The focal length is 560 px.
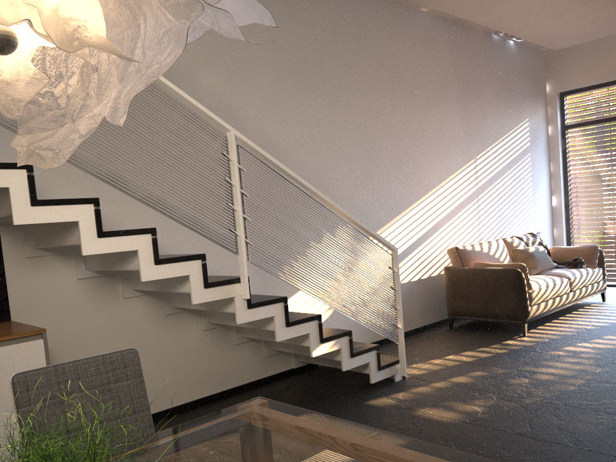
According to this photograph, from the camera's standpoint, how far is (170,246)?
13.3 feet

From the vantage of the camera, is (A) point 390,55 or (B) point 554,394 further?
(A) point 390,55

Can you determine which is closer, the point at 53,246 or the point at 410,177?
the point at 53,246

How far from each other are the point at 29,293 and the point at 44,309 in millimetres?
134

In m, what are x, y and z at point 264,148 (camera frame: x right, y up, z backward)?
(-0.36, 0.69, -4.72)

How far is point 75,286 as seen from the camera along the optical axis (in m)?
3.58

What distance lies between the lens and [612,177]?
810 centimetres

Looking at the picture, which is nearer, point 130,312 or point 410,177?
point 130,312

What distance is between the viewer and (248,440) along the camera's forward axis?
156cm

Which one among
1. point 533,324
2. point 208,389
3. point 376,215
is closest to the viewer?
point 208,389

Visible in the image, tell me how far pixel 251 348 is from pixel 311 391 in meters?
0.61

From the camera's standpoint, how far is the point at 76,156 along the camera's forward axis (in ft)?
8.82

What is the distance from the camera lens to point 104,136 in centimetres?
279

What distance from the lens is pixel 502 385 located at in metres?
4.07

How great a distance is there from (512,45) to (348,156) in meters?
3.85

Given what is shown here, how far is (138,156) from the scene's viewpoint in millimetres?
2907

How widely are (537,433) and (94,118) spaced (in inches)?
118

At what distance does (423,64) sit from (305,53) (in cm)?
183

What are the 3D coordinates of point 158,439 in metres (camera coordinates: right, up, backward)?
(-0.45, -0.62, -1.63)

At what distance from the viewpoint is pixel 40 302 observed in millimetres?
3424

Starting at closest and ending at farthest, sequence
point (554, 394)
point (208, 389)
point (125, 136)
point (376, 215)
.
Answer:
1. point (125, 136)
2. point (554, 394)
3. point (208, 389)
4. point (376, 215)

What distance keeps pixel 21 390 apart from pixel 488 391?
3179mm

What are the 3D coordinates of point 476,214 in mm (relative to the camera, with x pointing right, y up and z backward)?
(2096, 206, -7015)
